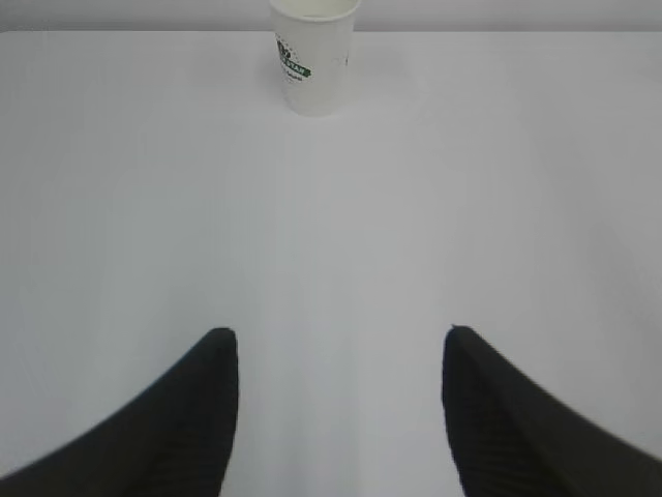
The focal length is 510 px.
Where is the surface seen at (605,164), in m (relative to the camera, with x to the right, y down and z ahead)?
(0.271, -0.067, 0.507)

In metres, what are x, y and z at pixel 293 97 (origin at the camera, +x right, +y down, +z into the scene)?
(-0.040, -0.140, 0.533)

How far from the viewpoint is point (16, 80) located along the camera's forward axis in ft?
1.858

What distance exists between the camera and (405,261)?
0.429 m

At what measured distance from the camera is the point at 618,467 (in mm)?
66

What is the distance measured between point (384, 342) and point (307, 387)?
6.7 cm

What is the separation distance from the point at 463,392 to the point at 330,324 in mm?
292

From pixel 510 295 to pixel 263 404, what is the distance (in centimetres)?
21.1

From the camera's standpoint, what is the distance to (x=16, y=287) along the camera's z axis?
1.328 ft

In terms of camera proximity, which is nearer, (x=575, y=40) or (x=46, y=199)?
(x=46, y=199)

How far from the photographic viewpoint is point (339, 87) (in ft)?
1.729

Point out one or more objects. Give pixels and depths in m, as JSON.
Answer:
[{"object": "cup", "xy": [313, 53], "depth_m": 0.471}]

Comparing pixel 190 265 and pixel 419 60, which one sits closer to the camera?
pixel 190 265

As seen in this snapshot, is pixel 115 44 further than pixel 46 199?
Yes

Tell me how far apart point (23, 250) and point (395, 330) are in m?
0.314

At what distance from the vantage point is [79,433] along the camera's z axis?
0.339 meters

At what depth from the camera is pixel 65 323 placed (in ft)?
1.270

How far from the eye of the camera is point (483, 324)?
39.4 cm
